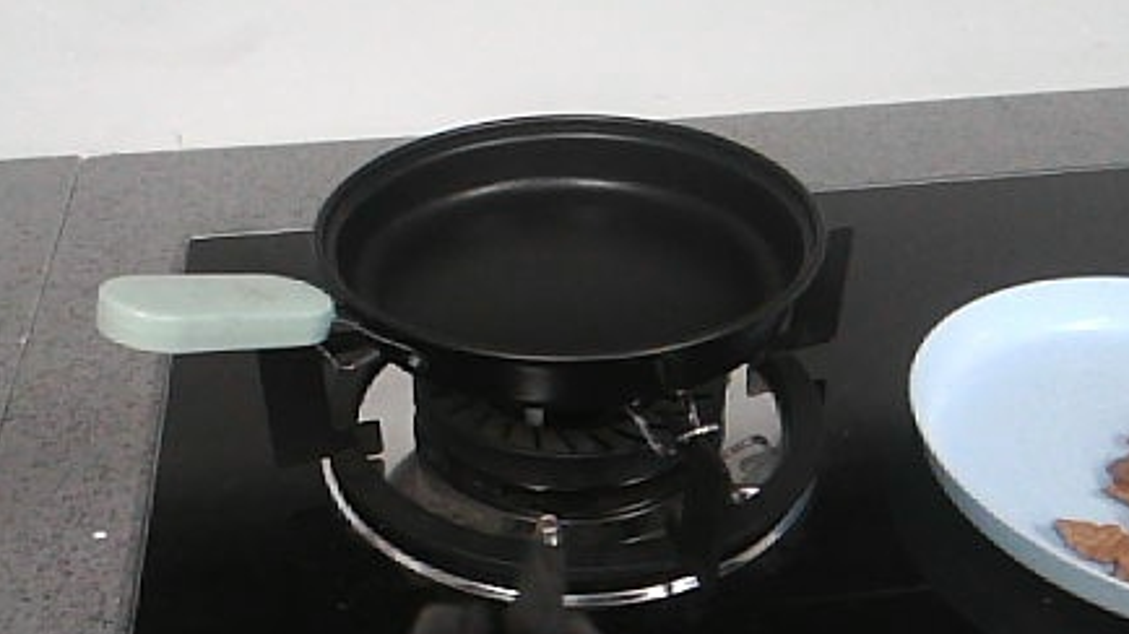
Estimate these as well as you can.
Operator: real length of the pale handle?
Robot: 2.4 inches.
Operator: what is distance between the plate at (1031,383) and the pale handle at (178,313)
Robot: 12.5 inches.
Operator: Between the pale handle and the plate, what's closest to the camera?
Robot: The pale handle.
